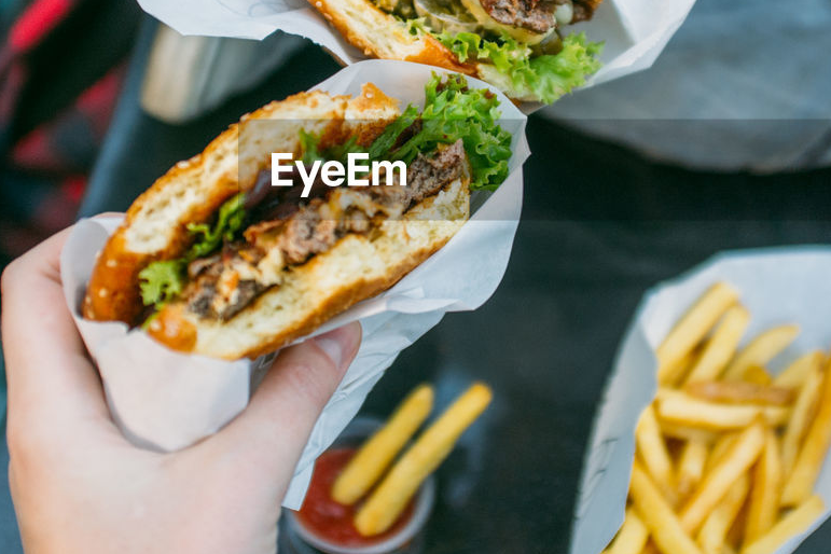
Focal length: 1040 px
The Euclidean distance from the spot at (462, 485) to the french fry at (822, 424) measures 0.14 m.
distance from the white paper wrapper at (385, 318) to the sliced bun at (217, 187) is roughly 0.07 m
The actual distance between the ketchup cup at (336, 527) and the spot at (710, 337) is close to 0.16 m.
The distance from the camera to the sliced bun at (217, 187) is 0.30 m.
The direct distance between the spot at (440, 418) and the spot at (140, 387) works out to 0.13 m.
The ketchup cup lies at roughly 0.38 m from the camera.
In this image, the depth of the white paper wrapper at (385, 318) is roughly 0.33 m.
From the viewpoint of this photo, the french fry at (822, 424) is 0.38 m away.
